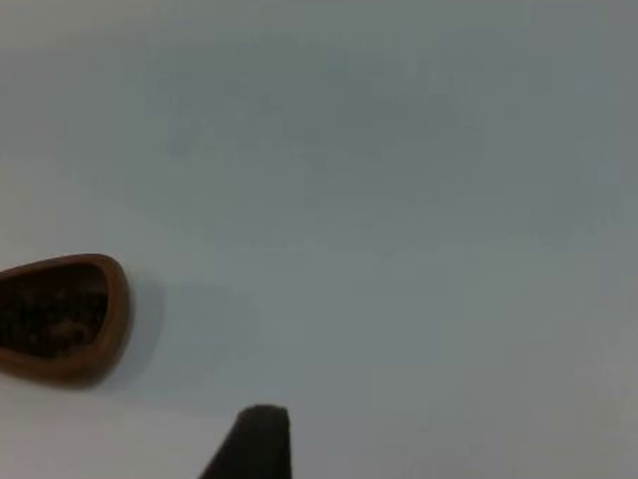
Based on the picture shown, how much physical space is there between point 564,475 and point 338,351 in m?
0.125

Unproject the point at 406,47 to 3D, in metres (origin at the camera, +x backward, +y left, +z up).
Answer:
(-0.610, -0.062, 0.137)

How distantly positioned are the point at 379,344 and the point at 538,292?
0.309 ft

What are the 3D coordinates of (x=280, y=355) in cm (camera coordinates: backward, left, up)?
(-44.9, 2.0, -6.1)

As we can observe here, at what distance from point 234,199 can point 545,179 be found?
0.624 feet

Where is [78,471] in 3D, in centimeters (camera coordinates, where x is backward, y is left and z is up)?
(-41.1, 11.4, -11.0)

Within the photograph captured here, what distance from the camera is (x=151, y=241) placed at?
1.641 feet

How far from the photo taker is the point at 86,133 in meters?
0.560

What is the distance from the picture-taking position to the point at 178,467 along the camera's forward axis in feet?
1.349

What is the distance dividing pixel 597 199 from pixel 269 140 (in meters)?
0.206

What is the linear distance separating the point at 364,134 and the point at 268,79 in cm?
8.5

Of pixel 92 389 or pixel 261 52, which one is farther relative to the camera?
pixel 261 52

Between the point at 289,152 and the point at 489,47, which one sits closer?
the point at 289,152

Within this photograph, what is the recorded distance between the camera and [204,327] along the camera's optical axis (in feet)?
1.512

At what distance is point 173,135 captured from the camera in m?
0.557

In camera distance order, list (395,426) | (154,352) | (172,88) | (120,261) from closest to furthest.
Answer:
1. (395,426)
2. (154,352)
3. (120,261)
4. (172,88)

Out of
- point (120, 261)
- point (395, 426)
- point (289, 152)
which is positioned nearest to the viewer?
point (395, 426)

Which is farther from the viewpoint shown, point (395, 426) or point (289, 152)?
point (289, 152)

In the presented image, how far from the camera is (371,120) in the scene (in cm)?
56.2

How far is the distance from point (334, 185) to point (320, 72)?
10.7 centimetres

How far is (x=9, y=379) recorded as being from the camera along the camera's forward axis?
44.4cm

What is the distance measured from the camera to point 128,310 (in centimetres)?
45.6

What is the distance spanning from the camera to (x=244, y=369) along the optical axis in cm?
44.4
